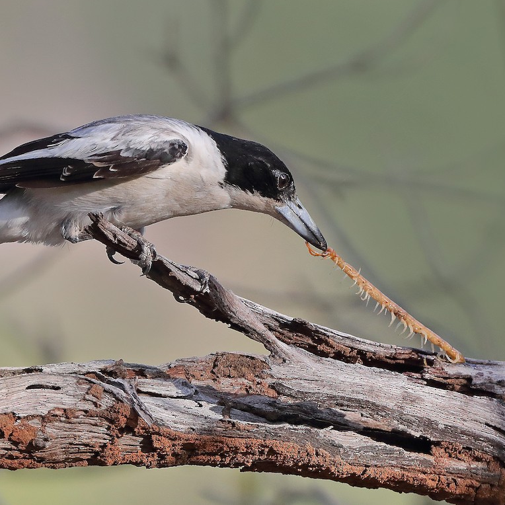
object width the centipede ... 0.8 cm.
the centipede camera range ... 53.1 cm.
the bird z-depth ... 55.0 cm.
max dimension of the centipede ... 9.5 cm.
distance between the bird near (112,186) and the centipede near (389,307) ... 14.8 cm.
